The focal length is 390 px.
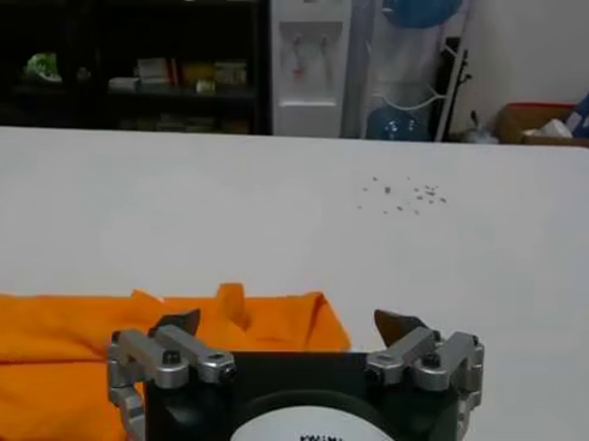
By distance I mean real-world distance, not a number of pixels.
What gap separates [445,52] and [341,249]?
5.576 ft

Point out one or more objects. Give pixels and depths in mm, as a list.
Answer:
- orange t-shirt [38,349]: 311 mm

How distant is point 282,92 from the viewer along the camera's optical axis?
1646 millimetres

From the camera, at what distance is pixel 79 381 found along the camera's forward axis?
296mm

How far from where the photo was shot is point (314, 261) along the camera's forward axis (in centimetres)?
41.5

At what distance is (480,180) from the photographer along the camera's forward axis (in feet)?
1.811

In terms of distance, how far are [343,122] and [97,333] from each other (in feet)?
5.739

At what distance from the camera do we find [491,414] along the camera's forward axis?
0.957 ft

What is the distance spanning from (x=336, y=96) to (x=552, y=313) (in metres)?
1.421

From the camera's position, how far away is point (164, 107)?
2.022 metres

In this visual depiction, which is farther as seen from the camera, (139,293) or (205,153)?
(205,153)

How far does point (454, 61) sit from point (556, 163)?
1.338 m

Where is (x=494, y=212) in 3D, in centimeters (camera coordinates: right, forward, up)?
(24.2, 49.1, 1.0)

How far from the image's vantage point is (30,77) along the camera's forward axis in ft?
5.614

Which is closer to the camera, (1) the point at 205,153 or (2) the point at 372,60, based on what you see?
(1) the point at 205,153

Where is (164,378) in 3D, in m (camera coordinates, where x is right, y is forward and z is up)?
(-0.048, 0.143, -0.059)

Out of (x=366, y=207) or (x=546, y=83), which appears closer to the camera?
(x=366, y=207)

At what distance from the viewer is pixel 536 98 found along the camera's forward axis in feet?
6.543
